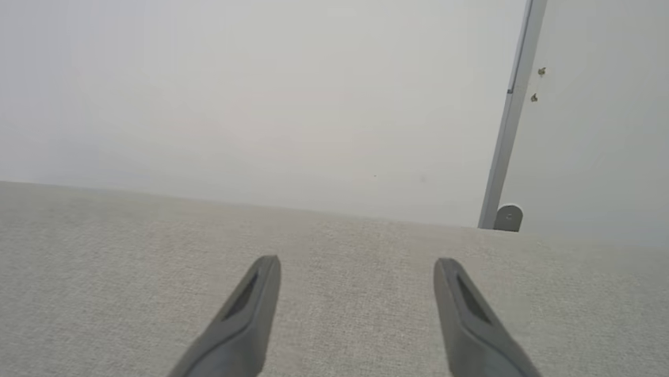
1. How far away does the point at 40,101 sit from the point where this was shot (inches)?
Roughly 24.2 in
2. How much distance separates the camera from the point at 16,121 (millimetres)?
Roughly 634 mm
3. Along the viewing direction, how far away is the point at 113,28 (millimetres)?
Roughly 556 mm
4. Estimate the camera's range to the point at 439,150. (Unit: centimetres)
Roughly 56.2 cm
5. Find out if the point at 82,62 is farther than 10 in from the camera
Yes
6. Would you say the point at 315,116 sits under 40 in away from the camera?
Yes
